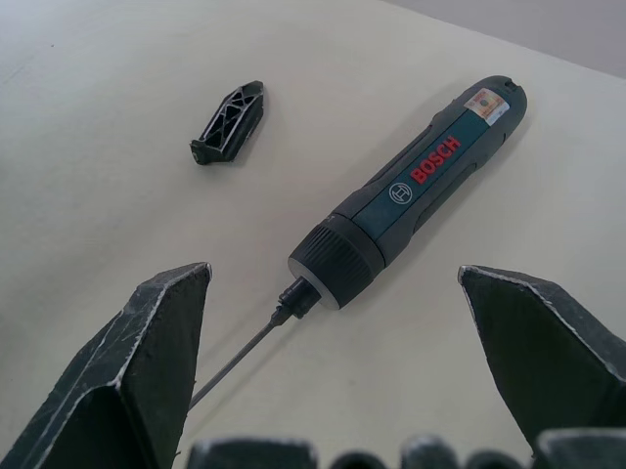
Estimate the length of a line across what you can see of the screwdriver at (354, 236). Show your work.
Real size ≈ 3.6 cm
Opposite edges: (331, 213), (384, 267)
Apparent size = √((384 - 331)² + (267 - 213)²) = 76 px
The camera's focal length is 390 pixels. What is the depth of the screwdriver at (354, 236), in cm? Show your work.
Distance = focal length · real size / apparent size = 390 · 3.6 / 76 = 18.5 cm
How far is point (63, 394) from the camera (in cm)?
5.7
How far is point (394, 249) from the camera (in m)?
0.181
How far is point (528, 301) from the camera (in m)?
0.074
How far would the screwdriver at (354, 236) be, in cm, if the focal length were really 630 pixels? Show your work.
Distance = focal length · real size / apparent size = 630 · 3.6 / 76 = 29.8 cm
